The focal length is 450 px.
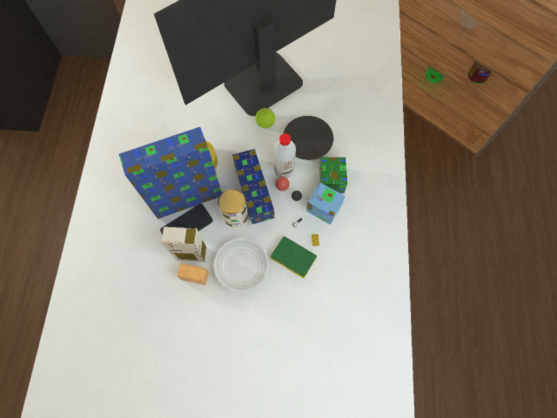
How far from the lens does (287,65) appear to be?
4.848 ft

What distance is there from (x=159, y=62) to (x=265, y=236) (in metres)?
0.71

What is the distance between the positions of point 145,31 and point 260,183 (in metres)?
0.73

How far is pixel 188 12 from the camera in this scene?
40.39 inches

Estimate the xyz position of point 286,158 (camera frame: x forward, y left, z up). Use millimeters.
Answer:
(1224, -23, 137)

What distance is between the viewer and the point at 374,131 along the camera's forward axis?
1398 millimetres

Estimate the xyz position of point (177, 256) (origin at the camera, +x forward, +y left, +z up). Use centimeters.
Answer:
(120.8, 27.1, -12.8)

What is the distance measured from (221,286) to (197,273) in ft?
0.28

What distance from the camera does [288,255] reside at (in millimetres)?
1228

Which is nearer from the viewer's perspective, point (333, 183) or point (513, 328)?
point (333, 183)

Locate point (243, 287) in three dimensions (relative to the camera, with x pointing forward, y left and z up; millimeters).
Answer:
(1204, 95, -212)

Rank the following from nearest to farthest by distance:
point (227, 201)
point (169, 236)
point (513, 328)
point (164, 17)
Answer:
1. point (164, 17)
2. point (169, 236)
3. point (227, 201)
4. point (513, 328)

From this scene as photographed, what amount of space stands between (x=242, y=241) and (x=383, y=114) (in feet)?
2.00

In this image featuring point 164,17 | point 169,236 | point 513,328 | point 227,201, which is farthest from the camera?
point 513,328

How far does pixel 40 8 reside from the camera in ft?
6.83

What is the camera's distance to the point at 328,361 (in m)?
1.15

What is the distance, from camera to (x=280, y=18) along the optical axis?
1248 mm

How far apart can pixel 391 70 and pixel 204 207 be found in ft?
2.52

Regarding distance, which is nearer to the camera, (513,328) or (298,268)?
(298,268)

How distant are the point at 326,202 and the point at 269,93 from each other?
438 millimetres

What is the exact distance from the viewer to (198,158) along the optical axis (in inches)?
42.34

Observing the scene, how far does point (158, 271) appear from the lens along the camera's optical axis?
4.066 ft
